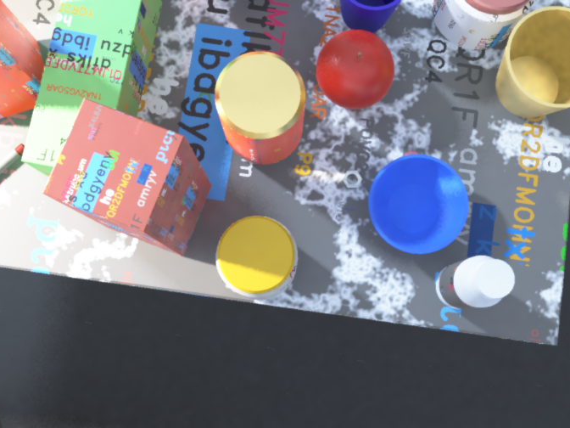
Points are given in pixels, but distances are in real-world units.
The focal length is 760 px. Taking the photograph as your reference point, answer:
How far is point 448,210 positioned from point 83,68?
349mm

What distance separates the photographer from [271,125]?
617 mm

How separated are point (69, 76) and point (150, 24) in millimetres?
101

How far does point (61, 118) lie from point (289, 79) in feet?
0.648

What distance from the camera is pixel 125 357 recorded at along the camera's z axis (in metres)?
1.592

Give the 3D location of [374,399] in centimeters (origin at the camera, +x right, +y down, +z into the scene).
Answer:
(18.6, 38.5, 157.9)

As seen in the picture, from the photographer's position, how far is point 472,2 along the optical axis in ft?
2.142

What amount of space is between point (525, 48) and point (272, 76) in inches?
10.37

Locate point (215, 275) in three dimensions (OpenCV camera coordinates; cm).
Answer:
(-6.5, 5.7, 71.0)

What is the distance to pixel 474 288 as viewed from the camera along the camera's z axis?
1.946ft

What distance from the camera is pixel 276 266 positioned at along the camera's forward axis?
604 millimetres

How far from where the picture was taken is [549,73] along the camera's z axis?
733 millimetres

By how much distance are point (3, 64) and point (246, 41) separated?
22.8cm

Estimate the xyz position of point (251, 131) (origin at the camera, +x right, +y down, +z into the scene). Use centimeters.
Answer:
(-2.7, -6.7, 61.6)

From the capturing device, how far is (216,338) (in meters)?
1.597

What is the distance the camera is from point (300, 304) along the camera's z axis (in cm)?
70.6

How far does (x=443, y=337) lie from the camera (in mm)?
1596
